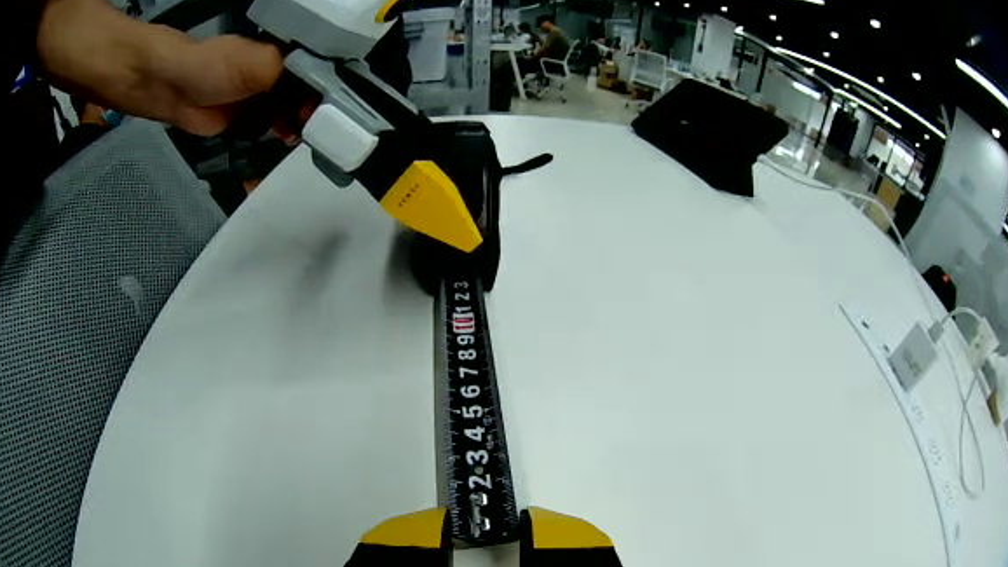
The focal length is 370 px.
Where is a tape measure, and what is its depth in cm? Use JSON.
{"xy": [476, 485], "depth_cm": 11.6}
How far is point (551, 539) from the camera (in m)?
0.082
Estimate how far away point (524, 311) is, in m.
0.206
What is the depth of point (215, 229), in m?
0.284
